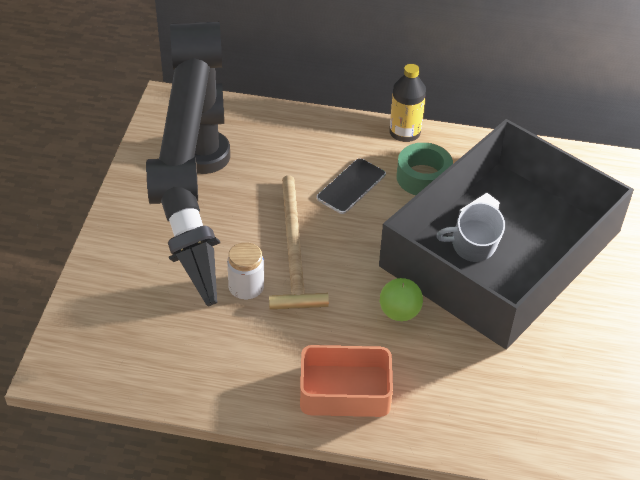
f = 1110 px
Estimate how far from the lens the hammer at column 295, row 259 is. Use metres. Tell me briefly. About 2.1 meters.
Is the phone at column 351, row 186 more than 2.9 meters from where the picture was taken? no
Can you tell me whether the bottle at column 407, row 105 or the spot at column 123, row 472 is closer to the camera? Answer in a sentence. I'd say the bottle at column 407, row 105.
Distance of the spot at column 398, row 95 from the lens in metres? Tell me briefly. Looks like 2.3 meters.
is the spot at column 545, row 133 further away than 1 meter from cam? yes
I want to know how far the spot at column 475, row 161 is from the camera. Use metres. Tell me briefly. Roughly 2.2 meters from the viewpoint.
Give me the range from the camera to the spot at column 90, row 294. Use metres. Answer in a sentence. I'd say 2.1 meters.
